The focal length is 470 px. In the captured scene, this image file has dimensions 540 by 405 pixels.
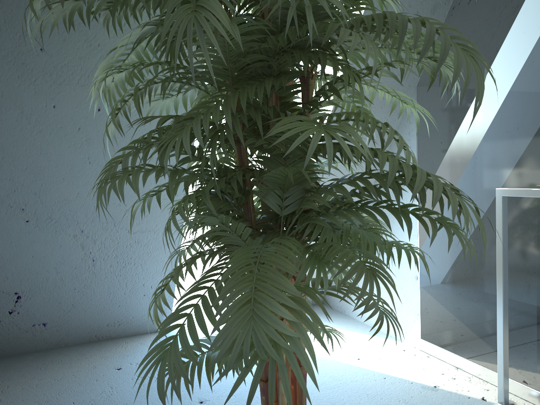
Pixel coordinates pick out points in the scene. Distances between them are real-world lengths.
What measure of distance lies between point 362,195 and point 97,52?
4.02ft

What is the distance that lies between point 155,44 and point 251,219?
505mm

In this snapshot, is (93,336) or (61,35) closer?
(61,35)

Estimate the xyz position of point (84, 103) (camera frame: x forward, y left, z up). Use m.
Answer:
(1.83, 0.72, 0.39)

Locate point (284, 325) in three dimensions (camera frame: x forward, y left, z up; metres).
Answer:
(0.68, -0.02, -0.18)

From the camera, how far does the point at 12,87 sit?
170 centimetres

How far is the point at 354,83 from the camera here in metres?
0.92

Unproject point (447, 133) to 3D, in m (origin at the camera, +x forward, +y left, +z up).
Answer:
(2.18, -0.83, 0.32)

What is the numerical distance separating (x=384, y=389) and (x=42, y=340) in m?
1.85

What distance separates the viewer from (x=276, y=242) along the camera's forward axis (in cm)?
101

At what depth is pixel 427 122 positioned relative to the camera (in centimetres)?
230

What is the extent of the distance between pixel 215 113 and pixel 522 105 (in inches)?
56.5

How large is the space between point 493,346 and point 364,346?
0.70 m

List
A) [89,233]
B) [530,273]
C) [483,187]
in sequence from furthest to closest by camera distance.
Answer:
1. [89,233]
2. [483,187]
3. [530,273]

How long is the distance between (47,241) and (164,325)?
1.47 meters

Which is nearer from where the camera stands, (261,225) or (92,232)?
(261,225)

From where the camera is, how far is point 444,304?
2.27 m

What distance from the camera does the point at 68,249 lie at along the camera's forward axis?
2.26 metres

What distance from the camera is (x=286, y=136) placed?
2.30 ft

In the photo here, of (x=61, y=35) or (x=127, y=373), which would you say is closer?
(x=61, y=35)

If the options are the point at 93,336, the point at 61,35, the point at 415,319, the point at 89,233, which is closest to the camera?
the point at 61,35

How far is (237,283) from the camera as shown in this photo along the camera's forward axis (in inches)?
30.0

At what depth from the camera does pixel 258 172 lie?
40.6 inches
